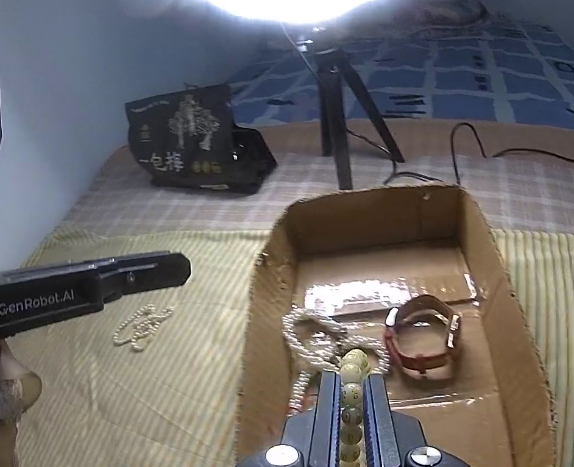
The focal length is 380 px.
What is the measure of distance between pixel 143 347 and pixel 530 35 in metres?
1.337

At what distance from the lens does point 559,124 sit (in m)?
0.476

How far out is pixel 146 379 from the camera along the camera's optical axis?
12.43 inches

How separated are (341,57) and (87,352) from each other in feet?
1.388

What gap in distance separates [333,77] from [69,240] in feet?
1.563

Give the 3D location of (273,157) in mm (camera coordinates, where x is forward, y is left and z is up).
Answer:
(514, 21, 105)

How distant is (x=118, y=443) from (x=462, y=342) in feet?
1.007

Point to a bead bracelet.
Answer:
[351,412]

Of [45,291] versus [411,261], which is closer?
[45,291]

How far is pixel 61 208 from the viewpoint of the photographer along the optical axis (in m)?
0.644

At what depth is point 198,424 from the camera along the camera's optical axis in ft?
0.877

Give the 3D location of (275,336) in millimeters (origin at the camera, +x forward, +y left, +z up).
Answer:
(273, 9, -76)

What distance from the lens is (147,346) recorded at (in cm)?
34.6

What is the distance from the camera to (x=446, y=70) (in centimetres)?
73.3

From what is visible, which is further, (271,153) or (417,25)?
(417,25)

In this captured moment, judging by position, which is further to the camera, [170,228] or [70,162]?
[70,162]

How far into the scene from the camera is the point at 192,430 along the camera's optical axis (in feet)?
0.869

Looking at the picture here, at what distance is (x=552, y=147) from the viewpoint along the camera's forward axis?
0.412 m
